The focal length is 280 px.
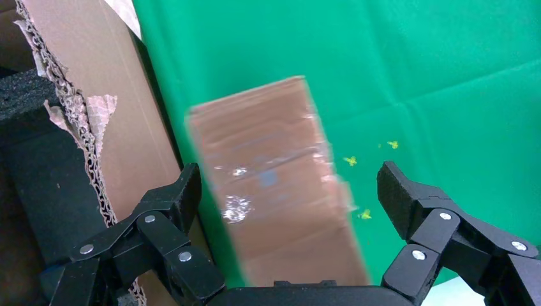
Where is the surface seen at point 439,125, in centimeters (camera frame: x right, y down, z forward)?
(23.0, -4.3, 37.7)

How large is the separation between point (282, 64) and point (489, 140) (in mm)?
311

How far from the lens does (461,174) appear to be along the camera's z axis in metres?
0.387

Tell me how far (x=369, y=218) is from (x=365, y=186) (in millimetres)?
47

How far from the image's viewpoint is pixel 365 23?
35.2 cm

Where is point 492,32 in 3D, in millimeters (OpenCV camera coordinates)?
(301, -169, 375)

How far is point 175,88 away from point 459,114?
0.378m

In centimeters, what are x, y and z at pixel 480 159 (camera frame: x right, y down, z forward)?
(29.5, 0.5, 38.9)

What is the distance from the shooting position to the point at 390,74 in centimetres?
36.3

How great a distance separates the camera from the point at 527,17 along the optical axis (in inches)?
14.94

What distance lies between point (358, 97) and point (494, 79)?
19.9cm

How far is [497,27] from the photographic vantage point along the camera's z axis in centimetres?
37.5

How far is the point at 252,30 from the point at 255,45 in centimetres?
1.8

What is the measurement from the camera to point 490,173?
1.287ft

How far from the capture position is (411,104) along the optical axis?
1.214 ft

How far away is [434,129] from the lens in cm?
37.7

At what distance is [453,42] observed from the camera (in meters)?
0.369

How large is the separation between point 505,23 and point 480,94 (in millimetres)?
101
